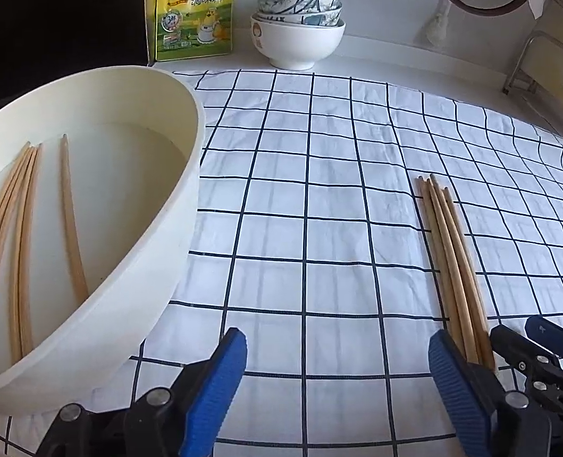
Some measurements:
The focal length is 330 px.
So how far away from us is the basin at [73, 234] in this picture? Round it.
19 cm

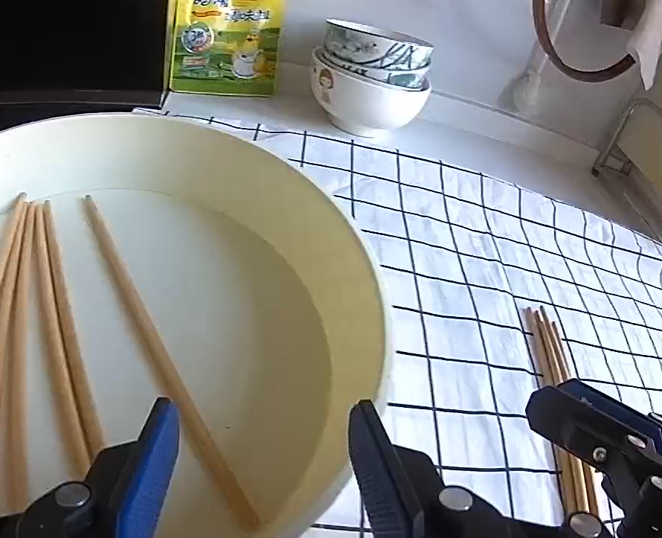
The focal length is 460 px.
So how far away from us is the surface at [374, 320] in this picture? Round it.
21 cm

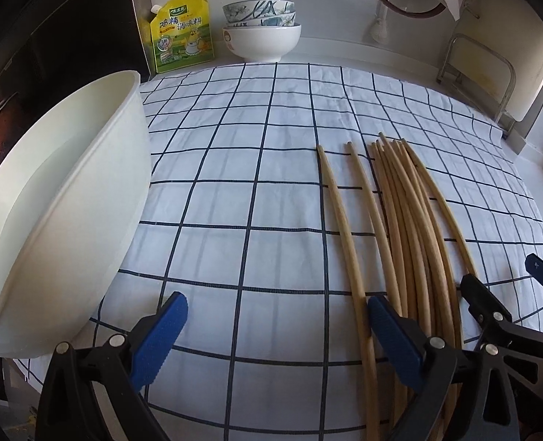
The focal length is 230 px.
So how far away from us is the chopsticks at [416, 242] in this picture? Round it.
12 cm

